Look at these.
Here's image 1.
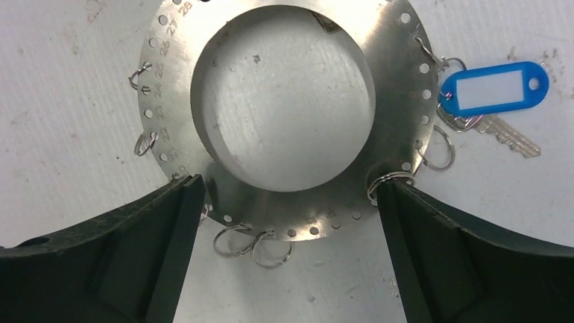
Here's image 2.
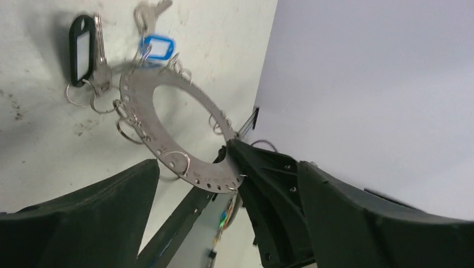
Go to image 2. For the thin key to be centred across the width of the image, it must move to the right.
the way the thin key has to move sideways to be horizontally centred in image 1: left.
